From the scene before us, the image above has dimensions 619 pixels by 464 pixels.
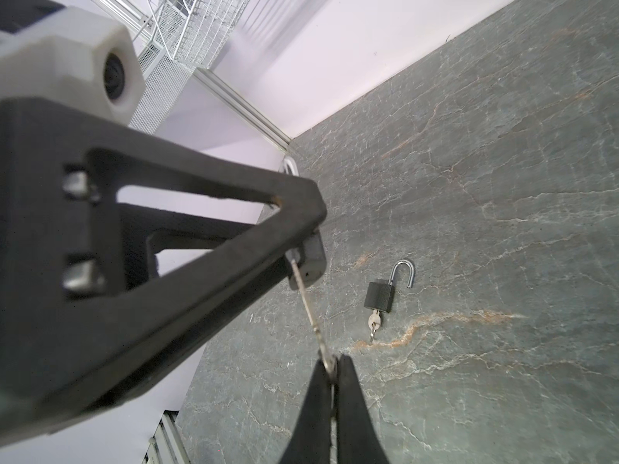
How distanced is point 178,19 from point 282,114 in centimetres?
29.6

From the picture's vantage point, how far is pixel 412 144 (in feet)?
1.197

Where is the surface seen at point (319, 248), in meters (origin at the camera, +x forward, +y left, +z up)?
(0.091, -0.004, -0.005)

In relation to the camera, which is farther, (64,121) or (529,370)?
(529,370)

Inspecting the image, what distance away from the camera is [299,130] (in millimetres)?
783

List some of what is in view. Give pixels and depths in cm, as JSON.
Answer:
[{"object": "key", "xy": [375, 320], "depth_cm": 28.5}]

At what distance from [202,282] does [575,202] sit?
0.271 metres

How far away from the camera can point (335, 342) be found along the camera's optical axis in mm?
327

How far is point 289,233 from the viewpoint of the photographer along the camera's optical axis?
83mm

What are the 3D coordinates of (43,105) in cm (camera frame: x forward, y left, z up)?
(6.6, 6.2, 2.8)

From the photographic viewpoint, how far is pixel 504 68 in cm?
29.5

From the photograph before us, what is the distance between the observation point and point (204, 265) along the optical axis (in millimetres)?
69

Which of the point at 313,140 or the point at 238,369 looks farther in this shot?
the point at 313,140

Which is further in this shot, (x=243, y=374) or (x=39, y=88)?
(x=243, y=374)

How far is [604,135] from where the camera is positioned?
19.1 cm

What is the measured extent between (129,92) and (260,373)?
0.394m

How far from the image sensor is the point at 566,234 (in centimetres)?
18.6

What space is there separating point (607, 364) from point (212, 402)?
53.6cm
